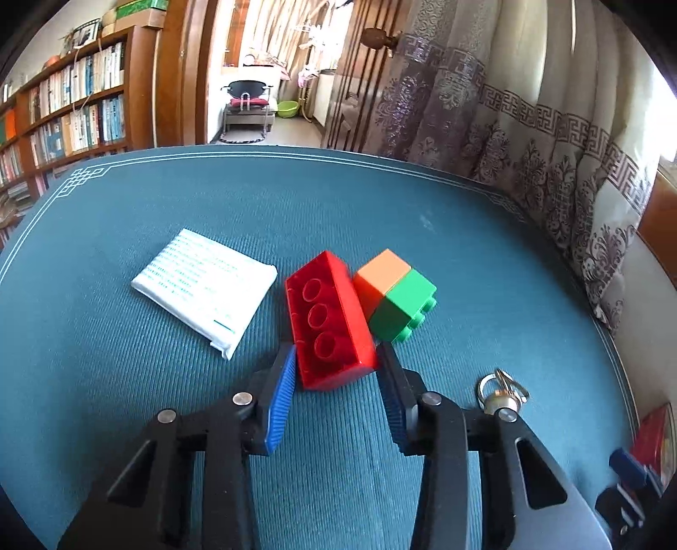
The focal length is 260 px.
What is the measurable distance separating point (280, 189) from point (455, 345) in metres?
0.196

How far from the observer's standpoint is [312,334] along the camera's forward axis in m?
0.121

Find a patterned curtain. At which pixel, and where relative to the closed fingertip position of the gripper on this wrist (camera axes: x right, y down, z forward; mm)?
(529, 127), offset (345, -308, 167)

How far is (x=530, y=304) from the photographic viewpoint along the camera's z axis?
20.0 cm

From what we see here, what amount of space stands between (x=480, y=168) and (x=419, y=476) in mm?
520

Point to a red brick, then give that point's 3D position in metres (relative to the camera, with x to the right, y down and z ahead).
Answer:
(328,321), at (-0.003, 0.017, 0.114)

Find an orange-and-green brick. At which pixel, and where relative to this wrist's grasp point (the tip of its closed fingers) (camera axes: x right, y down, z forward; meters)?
(396, 294), offset (0.032, -0.029, -0.001)

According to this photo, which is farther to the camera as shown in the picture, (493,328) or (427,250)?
(427,250)

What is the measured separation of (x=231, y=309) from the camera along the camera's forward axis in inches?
4.76

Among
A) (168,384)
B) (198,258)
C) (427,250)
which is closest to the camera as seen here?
(168,384)

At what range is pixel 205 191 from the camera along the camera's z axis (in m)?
0.205

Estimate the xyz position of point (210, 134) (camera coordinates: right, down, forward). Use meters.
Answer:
(-1.260, -1.500, 2.108)

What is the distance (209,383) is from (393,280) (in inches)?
4.26

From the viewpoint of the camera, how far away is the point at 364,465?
3.88 inches

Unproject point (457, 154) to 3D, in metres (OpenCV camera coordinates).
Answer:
(0.213, -0.220, 0.373)

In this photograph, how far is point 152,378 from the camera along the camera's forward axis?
0.335 feet

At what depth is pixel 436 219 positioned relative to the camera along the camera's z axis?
253mm

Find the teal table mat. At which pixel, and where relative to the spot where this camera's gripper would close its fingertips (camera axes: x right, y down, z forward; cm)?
(127, 402), offset (-10.3, 2.5, -4.2)

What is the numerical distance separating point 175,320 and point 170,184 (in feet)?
0.524

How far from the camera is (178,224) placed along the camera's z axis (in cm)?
17.3

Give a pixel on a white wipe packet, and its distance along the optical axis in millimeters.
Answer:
[203,285], 123 millimeters

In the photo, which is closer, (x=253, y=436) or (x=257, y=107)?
(x=253, y=436)
